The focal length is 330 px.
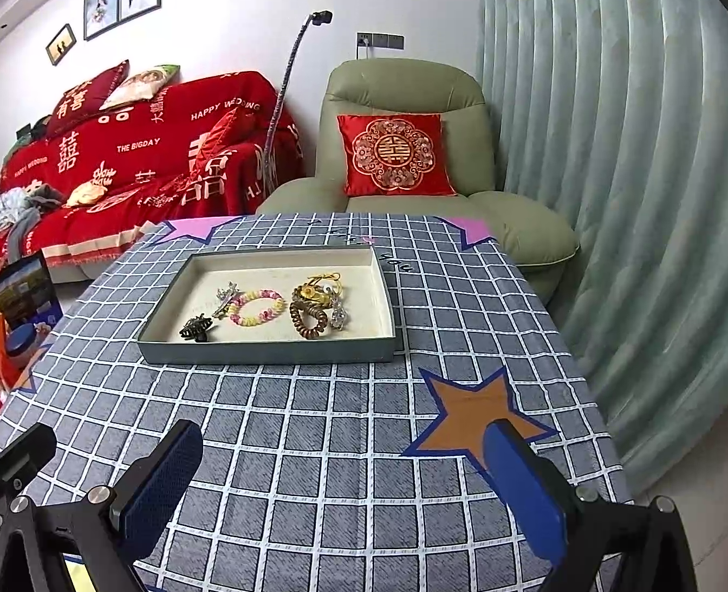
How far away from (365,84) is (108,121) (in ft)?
4.913

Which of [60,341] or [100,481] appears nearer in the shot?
[100,481]

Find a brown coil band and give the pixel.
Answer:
(309,322)

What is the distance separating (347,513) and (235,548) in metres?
0.092

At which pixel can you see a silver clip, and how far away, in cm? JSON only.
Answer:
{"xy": [226, 294], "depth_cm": 42.6}

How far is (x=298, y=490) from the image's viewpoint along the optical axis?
0.228m

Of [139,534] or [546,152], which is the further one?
[546,152]

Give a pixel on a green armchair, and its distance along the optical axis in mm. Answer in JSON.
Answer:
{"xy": [469, 152], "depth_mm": 1271}

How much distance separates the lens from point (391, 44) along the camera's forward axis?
4.845ft

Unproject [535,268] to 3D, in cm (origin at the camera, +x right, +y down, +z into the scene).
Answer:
(50.2, -9.0, 88.1)

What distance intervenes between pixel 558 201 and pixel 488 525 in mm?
1157

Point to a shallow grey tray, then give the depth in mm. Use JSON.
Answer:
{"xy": [177, 297], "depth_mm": 418}

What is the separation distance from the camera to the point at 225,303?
412 mm

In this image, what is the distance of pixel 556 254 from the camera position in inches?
33.85

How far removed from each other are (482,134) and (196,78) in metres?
1.615

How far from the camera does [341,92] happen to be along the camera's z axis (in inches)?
49.95

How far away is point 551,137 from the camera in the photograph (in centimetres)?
97.6

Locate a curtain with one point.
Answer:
(622,175)

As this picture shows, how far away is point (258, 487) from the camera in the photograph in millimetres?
227

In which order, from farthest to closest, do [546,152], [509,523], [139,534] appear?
[546,152]
[509,523]
[139,534]

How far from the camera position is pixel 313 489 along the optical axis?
0.231m

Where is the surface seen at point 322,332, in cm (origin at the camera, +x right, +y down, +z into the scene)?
(-4.7, 4.0, 36.9)
